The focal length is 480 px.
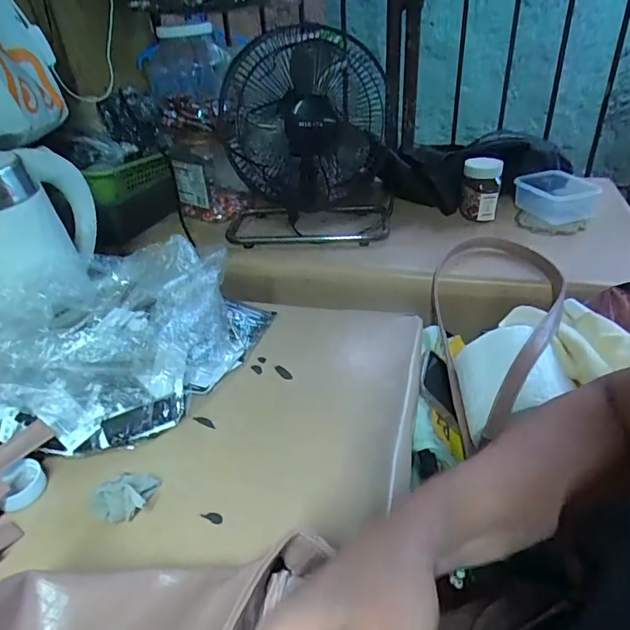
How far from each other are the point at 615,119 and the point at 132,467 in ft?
9.059

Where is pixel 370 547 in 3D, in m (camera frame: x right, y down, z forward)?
(0.028, 0.116, 0.239)

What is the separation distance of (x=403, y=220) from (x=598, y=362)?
449 mm

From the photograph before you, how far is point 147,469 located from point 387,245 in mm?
540

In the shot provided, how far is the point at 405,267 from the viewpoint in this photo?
76.2 centimetres

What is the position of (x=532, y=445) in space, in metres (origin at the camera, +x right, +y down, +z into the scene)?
(0.143, 0.086, 0.316)

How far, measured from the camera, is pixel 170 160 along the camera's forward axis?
943 millimetres

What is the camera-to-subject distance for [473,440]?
51.5 centimetres

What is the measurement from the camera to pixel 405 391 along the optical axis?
0.483 m

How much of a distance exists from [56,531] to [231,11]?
1.187 meters

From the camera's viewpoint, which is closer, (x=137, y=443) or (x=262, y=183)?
(x=137, y=443)

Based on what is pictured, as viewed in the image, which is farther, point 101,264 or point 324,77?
point 324,77

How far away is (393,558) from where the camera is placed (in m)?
0.231

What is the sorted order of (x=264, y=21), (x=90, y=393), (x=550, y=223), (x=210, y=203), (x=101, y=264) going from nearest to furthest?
(x=90, y=393), (x=101, y=264), (x=550, y=223), (x=210, y=203), (x=264, y=21)

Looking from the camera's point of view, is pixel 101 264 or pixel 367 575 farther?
pixel 101 264

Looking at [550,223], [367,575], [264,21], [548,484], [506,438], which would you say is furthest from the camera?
[264,21]

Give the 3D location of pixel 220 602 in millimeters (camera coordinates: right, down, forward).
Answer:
(-58, 176, 294)

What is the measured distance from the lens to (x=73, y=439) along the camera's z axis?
433 millimetres

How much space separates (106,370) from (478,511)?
325 millimetres

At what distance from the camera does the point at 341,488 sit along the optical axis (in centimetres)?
39.7

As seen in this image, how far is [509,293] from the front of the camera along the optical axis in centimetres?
70.4

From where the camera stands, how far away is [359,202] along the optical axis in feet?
3.034

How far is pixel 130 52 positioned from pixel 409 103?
2.153 feet
